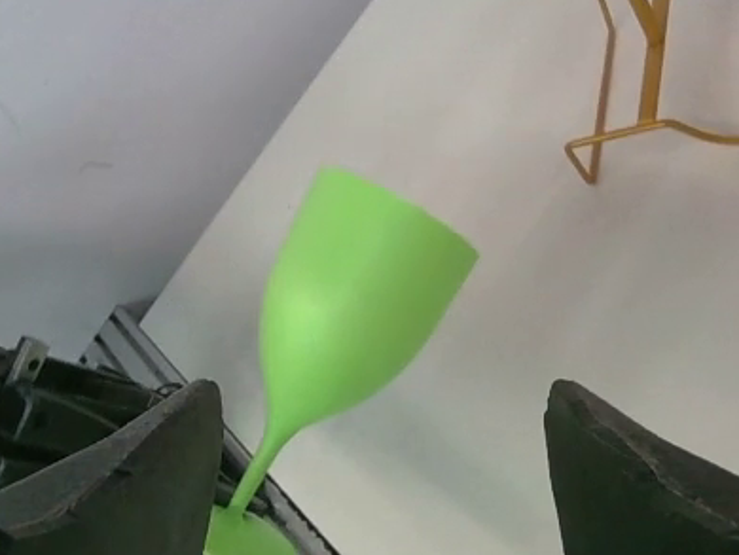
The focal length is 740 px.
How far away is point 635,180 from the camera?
0.493 meters

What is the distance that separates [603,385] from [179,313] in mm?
481

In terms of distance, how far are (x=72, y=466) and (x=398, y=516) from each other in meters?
0.406

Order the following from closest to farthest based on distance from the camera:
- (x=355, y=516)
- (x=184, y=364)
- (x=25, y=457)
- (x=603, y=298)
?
(x=25, y=457)
(x=603, y=298)
(x=355, y=516)
(x=184, y=364)

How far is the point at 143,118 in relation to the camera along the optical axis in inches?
32.28

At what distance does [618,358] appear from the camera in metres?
0.436

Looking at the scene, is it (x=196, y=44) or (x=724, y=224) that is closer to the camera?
(x=724, y=224)

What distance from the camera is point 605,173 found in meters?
0.513

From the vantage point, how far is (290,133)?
81.7 centimetres

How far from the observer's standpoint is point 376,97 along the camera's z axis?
2.439 feet

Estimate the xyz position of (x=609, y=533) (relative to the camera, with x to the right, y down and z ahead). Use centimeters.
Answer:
(3.5, 3.7, 10.4)

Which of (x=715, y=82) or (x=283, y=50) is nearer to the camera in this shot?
(x=715, y=82)

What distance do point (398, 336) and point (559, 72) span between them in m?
0.370

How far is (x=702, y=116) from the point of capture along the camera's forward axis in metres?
0.485

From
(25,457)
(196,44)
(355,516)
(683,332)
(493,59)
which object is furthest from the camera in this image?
(196,44)

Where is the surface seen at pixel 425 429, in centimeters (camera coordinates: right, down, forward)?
(3.8, 10.4, 50.1)

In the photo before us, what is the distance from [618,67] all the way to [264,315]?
1.213 feet

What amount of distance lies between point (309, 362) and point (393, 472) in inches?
8.72

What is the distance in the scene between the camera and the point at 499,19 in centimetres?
67.9

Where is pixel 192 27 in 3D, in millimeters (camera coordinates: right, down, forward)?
(-191, -270, 817)

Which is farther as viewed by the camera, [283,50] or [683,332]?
[283,50]

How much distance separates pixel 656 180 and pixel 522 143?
0.126 m

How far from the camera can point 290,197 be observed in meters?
0.751
